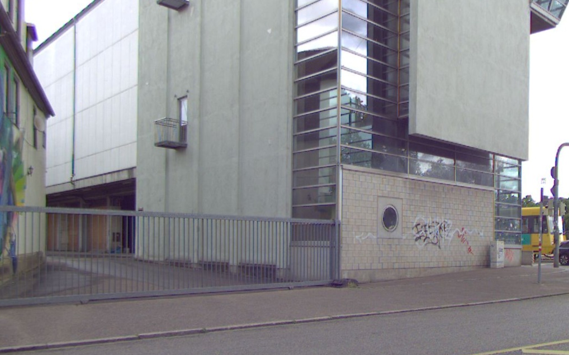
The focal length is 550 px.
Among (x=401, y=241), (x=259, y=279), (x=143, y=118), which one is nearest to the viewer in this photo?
(x=259, y=279)

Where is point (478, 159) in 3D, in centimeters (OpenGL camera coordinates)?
(832, 75, -2303)

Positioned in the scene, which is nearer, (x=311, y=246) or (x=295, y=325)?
(x=295, y=325)

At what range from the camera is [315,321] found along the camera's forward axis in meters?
9.52

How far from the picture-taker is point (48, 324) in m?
9.45

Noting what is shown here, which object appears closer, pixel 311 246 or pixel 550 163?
pixel 311 246

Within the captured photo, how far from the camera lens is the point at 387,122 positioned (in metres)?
20.4

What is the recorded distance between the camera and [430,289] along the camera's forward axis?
14401 mm

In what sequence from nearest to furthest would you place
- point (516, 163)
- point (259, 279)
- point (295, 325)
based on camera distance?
point (295, 325), point (259, 279), point (516, 163)

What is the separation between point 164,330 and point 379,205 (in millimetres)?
11113

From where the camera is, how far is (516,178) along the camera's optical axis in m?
25.1

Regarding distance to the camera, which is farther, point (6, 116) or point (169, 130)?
point (169, 130)

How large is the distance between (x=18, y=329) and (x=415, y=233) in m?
14.2

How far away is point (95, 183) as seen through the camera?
1573 inches

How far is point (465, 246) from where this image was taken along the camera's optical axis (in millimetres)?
22000

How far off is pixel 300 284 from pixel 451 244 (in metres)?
8.41

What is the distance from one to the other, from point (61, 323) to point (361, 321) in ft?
16.7

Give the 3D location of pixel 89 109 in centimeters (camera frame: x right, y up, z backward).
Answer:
(-1264, 417, -3822)

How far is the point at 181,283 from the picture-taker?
15.9 metres

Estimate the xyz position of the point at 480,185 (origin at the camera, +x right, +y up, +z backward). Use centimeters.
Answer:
(843, -28, -2298)

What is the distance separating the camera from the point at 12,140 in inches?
718

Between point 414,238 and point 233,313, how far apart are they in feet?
36.0

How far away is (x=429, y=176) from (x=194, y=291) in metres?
10.7
